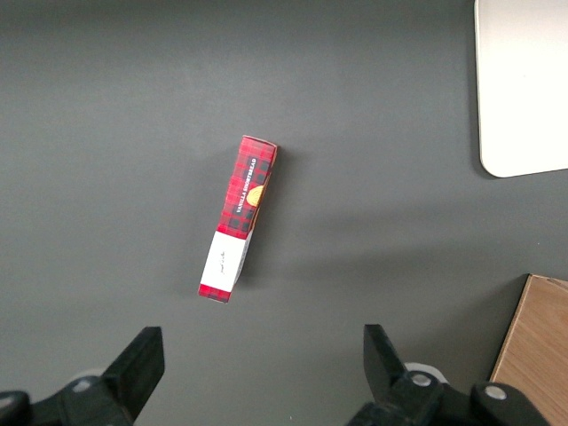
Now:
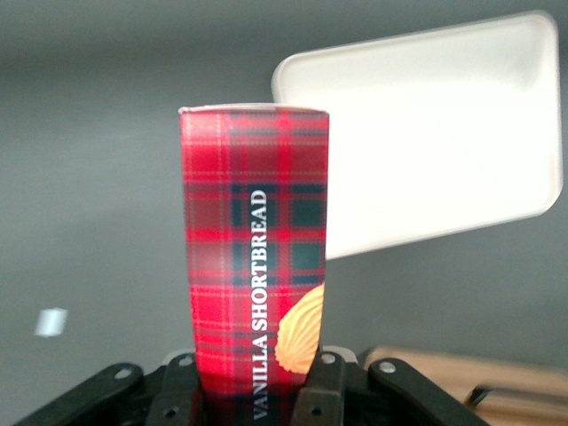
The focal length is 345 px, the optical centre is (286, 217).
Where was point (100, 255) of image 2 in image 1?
[296, 160]
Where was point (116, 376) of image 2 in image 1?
on the gripper
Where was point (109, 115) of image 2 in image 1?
[320, 31]
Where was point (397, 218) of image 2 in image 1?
out of view
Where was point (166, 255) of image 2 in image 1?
[353, 164]
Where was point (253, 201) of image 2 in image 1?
out of view
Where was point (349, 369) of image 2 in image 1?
on the gripper
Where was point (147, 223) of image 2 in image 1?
[341, 133]
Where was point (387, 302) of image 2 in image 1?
[553, 227]
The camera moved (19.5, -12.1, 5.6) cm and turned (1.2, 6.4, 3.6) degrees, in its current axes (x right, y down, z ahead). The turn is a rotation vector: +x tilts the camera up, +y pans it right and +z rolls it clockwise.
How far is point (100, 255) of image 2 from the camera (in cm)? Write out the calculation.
In image 1: (296, 160)
Lens distortion: small
With the camera's turn undone = (296, 160) rotated by (-1.2, -6.4, -3.6) degrees = (254, 168)
Parallax in x = 254 - 100 = 154 px
Pixels from centre = 254 - 286 = -32 px
Depth = (focal length × move right - pixels from centre × move ahead) / parallax = (345 × 19.5 - (-32) × 5.6) / 154 = (6727.5 - (-179.2)) / 154 = 6906.7 / 154 = 44.8 cm
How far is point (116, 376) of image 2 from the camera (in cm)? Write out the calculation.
In image 1: it moves with the camera, so can't triangulate
Depth ≈ 10.5 cm
